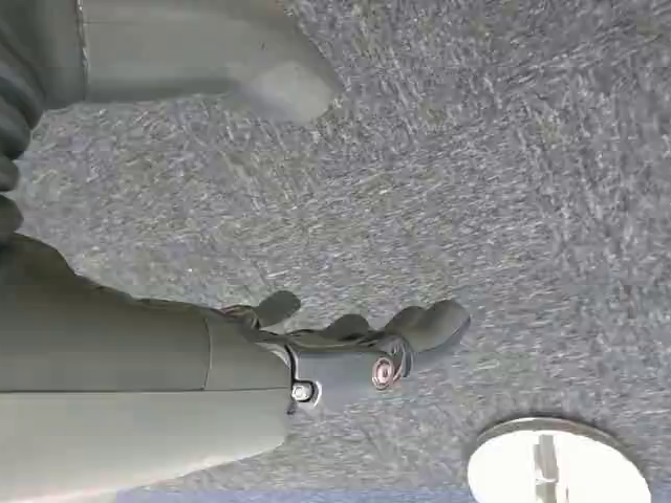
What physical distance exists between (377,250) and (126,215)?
560 millimetres

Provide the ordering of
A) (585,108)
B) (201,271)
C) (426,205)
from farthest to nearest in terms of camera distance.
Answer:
(201,271) → (426,205) → (585,108)

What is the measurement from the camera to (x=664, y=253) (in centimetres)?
64.3

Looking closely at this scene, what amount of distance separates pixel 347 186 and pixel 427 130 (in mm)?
163

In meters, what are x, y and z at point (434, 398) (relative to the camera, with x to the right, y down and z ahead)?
(0.203, 0.302, 0.921)

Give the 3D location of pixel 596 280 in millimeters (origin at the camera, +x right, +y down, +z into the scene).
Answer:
(406, 45, 696)

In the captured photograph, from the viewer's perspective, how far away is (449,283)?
2.585ft

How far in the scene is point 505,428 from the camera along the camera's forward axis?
0.87 meters

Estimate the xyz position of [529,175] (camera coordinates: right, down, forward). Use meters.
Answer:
(0.286, -0.112, 0.660)

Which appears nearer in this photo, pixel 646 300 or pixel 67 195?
pixel 646 300

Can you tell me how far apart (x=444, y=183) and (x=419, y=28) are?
0.23m

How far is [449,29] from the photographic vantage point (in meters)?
0.61

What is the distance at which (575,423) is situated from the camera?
32.28 inches

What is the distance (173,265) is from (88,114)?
343mm

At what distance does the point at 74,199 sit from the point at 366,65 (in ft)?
2.41

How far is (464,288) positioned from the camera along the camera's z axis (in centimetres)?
78.3

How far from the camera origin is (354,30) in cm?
65.2

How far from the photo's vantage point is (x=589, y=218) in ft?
2.16

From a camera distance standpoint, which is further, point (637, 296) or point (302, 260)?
point (302, 260)

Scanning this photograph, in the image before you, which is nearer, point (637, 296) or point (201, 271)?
point (637, 296)

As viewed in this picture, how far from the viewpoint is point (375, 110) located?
69.4 cm

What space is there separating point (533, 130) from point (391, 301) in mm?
383

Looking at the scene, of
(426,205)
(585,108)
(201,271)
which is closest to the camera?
(585,108)
